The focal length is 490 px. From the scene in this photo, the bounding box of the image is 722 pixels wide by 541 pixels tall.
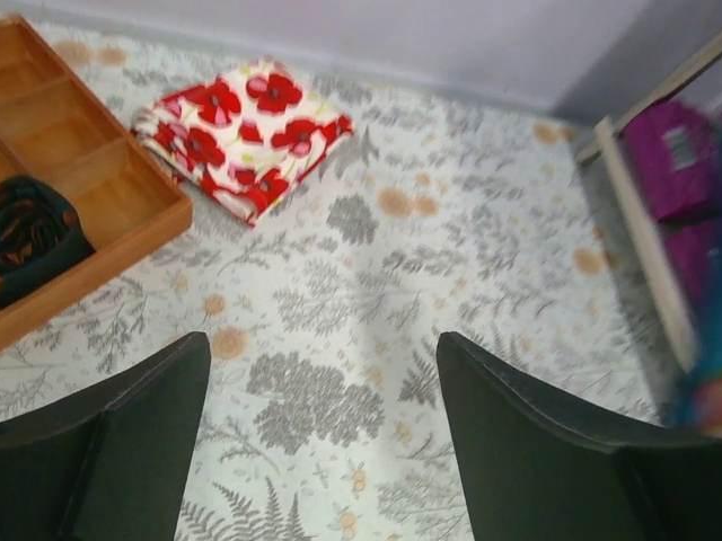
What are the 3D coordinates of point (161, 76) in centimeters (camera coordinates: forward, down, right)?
(53.0, -21.8, -22.3)

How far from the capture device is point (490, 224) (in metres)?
0.599

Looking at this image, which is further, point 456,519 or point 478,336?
point 478,336

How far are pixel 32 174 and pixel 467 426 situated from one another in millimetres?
425

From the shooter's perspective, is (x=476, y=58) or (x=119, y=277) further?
(x=476, y=58)

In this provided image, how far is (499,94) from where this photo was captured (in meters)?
0.718

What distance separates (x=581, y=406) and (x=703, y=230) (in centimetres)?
57.2

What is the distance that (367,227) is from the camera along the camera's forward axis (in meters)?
0.537

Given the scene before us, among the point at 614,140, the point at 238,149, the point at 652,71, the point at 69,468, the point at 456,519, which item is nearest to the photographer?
the point at 69,468

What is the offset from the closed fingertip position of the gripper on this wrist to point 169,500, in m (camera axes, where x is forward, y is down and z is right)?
(-0.041, 0.033, -0.033)

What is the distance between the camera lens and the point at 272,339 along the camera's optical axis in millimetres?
447

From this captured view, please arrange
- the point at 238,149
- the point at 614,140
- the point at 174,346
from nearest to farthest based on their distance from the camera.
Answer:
the point at 174,346, the point at 238,149, the point at 614,140

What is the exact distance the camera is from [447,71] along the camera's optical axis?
2.208 feet

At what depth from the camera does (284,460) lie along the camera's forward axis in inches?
16.02

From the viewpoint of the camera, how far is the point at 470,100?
0.690m

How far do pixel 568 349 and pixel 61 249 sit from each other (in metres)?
0.514

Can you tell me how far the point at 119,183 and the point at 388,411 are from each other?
33.8 cm

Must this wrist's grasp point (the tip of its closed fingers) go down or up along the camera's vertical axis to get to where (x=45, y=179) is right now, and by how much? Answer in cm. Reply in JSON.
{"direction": "up", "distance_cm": 9.6}

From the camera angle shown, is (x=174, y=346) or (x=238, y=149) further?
(x=238, y=149)

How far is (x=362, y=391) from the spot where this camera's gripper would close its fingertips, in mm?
322

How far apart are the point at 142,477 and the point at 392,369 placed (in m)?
0.395

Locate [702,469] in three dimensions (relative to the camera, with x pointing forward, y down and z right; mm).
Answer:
(47, 19, 32)

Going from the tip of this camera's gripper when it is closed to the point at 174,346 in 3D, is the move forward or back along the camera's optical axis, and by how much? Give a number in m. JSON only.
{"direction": "back", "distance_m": 0.024}

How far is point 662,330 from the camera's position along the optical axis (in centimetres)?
62.2

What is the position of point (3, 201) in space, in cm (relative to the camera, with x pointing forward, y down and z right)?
(35.9, -5.4, -27.8)

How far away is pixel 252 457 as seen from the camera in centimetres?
39.9

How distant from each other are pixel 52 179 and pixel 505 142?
546mm
